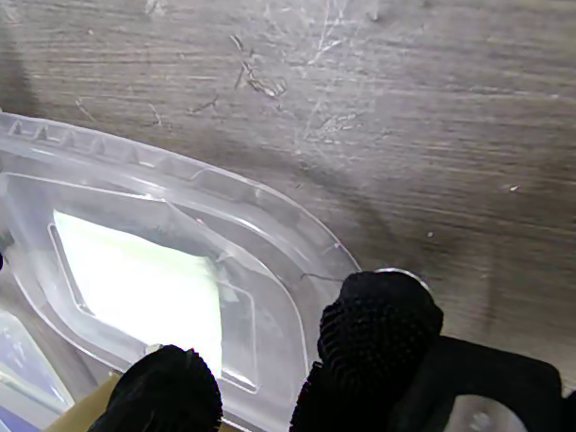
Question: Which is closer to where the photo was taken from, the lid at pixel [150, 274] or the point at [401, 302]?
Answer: Looking at the lid at pixel [150, 274] and the point at [401, 302], what sits nearer the lens is the point at [401, 302].

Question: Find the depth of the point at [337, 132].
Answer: The point at [337, 132] appears at a camera distance of 11.8 centimetres.

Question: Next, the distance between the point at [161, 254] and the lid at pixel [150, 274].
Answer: The distance of the point at [161, 254] from the lid at pixel [150, 274] is about 1.8 centimetres.

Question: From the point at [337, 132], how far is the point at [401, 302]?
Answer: The point at [401, 302] lies at a distance from the point at [337, 132] of about 4.0 centimetres.

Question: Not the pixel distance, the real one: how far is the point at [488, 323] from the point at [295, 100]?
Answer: From the point at [488, 323] to the point at [295, 100] it is 7.1 centimetres.

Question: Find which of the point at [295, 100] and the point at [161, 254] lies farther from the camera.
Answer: Of the point at [295, 100] and the point at [161, 254], the more distant from the viewpoint is the point at [161, 254].

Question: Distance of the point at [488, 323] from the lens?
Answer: Relative to the camera, the point at [488, 323] sits at a depth of 12.5 centimetres.

